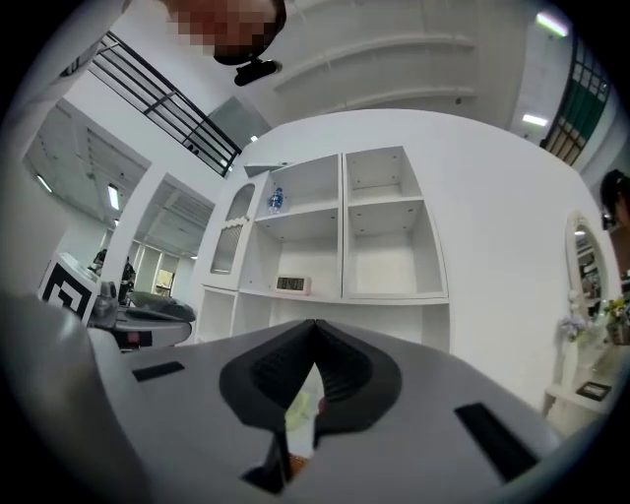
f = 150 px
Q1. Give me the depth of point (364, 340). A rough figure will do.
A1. Roughly 8 cm.

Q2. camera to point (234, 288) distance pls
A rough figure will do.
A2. Roughly 53 cm.

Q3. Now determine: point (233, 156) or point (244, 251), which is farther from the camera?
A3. Point (233, 156).

